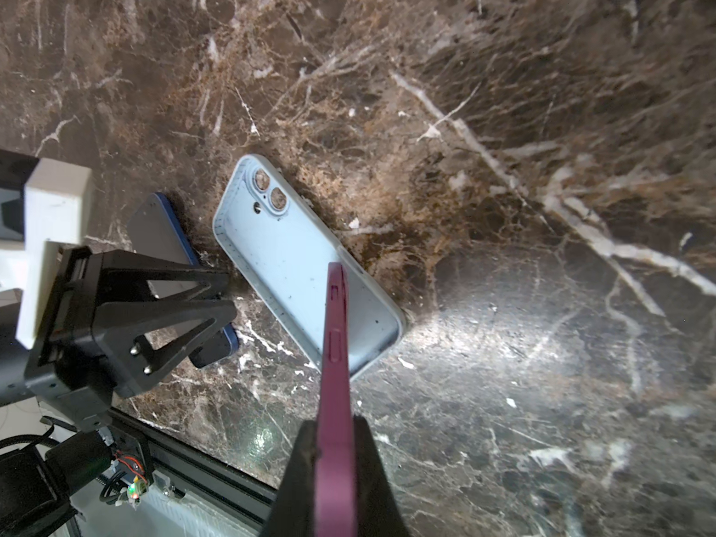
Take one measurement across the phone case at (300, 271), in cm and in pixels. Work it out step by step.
Real span ≈ 14.9 cm
Edges: (227, 186), (375, 358)
Span in the image = sqrt((375 - 227)^2 + (358 - 186)^2) = 227 px
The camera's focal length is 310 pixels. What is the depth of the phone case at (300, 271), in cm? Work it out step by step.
Distance = focal length * real span / span in the image = 310 * 14.9 / 227 = 20.3 cm
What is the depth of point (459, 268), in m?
0.162
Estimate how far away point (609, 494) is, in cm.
15.0
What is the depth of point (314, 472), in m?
0.067
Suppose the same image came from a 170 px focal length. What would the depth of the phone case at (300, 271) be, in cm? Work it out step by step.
Distance = focal length * real span / span in the image = 170 * 14.9 / 227 = 11.2 cm
